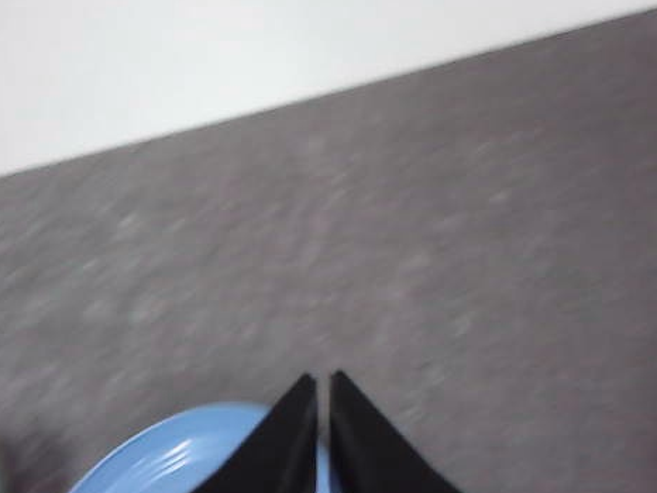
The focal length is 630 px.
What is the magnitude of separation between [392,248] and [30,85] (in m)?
0.595

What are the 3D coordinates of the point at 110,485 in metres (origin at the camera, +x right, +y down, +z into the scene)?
(-0.138, 0.151, 0.403)

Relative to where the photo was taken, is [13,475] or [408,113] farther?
[408,113]

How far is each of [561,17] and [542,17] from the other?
0.064ft

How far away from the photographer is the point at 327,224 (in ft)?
1.856

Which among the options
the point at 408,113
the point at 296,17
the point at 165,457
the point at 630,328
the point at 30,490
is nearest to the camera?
the point at 630,328

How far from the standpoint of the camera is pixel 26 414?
51.4cm

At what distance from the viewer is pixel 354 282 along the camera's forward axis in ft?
1.622

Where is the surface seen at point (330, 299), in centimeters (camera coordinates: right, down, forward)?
(0.2, 4.1, 48.8)

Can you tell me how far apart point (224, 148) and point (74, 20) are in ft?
0.787

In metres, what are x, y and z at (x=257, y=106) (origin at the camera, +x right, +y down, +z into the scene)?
(-0.090, -0.178, 0.801)

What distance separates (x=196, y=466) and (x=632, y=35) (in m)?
0.561

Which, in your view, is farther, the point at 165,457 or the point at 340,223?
the point at 340,223

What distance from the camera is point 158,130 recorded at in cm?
85.2

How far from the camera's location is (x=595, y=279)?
41.5 centimetres

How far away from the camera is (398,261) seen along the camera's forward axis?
0.496m

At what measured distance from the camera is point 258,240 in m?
0.586

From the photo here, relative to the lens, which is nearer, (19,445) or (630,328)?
(630,328)

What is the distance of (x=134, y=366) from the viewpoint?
0.509m

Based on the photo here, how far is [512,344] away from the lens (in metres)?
0.399

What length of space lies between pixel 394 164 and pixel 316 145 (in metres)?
0.116

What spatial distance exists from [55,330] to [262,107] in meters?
0.370

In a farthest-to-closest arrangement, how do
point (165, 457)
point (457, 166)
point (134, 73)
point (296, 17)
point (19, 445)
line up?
point (134, 73)
point (296, 17)
point (457, 166)
point (19, 445)
point (165, 457)
